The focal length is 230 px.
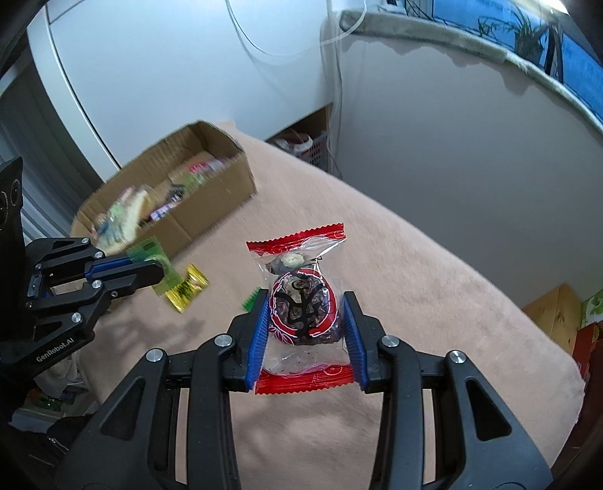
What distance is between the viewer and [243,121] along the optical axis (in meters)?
0.49

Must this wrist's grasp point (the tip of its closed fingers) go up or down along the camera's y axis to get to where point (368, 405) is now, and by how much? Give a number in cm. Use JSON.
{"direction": "down", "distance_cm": 10.0}

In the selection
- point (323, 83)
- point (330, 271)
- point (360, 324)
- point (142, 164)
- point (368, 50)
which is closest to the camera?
point (360, 324)

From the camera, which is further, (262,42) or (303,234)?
(262,42)

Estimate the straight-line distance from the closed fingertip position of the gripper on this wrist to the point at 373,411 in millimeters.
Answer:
120

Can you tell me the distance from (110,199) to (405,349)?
1.335 feet

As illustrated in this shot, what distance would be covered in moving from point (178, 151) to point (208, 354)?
35.0 cm

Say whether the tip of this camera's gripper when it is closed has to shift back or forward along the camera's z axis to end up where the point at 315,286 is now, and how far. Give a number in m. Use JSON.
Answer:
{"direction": "back", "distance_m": 0.024}

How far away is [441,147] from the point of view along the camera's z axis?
505 millimetres

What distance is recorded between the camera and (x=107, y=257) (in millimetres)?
118

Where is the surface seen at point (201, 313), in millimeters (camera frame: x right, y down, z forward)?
(-100, 74, 205)

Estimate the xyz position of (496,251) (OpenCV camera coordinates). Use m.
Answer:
(0.606, 0.038, 0.543)

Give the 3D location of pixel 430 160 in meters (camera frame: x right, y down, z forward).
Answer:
(0.360, -0.222, 0.561)

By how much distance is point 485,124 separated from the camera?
1.185ft

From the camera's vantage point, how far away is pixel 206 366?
6.3cm

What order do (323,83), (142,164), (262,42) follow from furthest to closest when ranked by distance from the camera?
(323,83) > (262,42) > (142,164)

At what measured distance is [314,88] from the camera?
57.4 centimetres

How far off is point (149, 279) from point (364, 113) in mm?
701

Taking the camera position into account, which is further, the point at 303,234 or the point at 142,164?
the point at 142,164

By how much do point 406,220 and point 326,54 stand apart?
2.050 feet

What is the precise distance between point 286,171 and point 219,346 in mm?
255

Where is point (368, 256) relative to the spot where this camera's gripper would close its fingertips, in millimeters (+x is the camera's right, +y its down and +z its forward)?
(63, -20, 91)

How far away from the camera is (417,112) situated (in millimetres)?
486

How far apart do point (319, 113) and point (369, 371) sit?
79.7cm

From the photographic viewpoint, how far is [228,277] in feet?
0.74

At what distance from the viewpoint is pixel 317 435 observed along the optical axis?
13.9cm

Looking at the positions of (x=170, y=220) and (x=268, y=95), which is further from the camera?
(x=268, y=95)
